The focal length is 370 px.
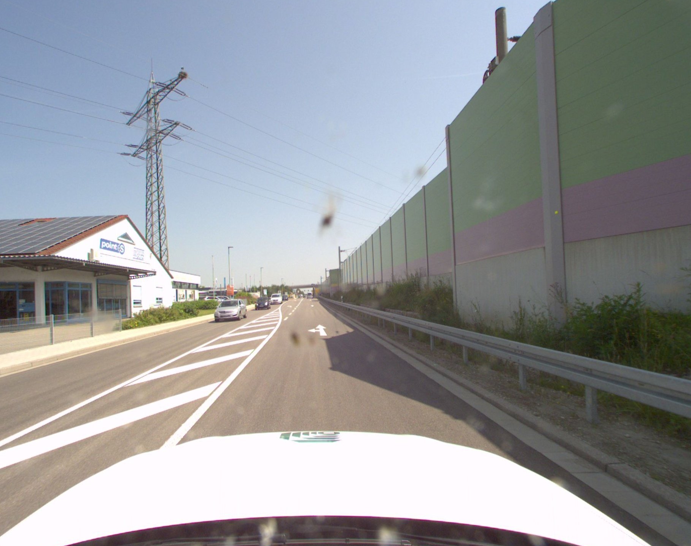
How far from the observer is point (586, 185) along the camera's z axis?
7174 millimetres

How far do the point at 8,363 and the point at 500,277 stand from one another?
12.9m

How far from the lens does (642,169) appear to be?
21.3 feet

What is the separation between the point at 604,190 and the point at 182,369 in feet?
28.4

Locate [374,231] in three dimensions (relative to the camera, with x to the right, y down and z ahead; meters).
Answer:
(2.34, -3.53, 32.83)

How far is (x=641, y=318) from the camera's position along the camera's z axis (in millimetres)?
6117

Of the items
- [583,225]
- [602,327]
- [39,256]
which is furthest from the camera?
[39,256]

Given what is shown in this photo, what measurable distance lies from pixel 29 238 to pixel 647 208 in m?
30.7

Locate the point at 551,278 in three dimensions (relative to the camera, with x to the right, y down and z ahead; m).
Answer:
(3.92, 0.13, 7.68)

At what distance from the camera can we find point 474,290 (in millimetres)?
11124

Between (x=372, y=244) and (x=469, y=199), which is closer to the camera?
(x=469, y=199)

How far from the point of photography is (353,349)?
10.3 meters

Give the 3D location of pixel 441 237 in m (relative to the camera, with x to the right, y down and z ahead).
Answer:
(4.24, -1.55, 17.47)

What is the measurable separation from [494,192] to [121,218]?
2973 centimetres

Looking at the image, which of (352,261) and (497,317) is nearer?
(497,317)

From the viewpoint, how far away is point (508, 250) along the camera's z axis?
30.5 ft

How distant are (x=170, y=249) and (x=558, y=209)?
155 feet

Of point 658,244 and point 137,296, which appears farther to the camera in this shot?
point 137,296

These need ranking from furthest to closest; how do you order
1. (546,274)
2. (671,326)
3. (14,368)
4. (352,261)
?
(352,261), (14,368), (546,274), (671,326)

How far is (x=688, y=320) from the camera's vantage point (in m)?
5.45

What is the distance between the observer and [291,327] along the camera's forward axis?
1684 cm

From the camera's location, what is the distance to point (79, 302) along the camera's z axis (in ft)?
75.1

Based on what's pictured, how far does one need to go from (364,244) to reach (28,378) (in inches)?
1323
